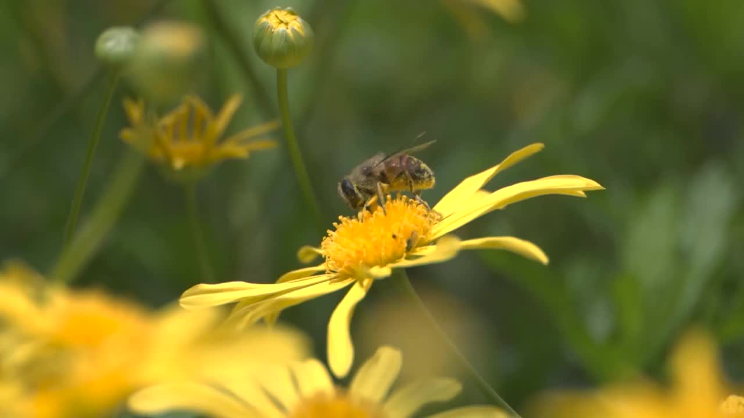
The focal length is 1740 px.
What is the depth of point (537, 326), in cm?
30.5
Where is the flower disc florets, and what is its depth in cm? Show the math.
Pixel: (376, 235)
Edges: (325, 258), (432, 212)
Size in pixels = √((432 - 325)² + (258 - 212)²) = 116 px
Physical size ≈ 1.6 cm
Depth = focal length · physical size / size in pixels = 1740 · 1.6 / 116 = 24.0 cm
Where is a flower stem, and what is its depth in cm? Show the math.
Pixel: (88, 161)
Edges: (63, 249), (114, 74)
Size in pixels = √((114 - 63)² + (249 - 74)²) = 182 px
Physical size ≈ 2.5 cm
Depth = focal length · physical size / size in pixels = 1740 · 2.5 / 182 = 23.9 cm
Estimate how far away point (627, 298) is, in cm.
26.1
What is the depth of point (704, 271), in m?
0.278
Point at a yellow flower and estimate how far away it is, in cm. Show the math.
Pixel: (386, 251)
Edges: (186, 307), (589, 179)
Size in pixels = √((589 - 186)² + (307 - 179)²) = 423 px
Physical size ≈ 5.6 cm
Depth = focal length · physical size / size in pixels = 1740 · 5.6 / 423 = 23.0 cm
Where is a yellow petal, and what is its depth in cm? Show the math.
Pixel: (512, 197)
Edges: (432, 228), (594, 180)
Size in pixels = √((594 - 432)² + (228 - 180)²) = 169 px
Physical size ≈ 2.1 cm
Depth = focal length · physical size / size in pixels = 1740 · 2.1 / 169 = 21.6 cm
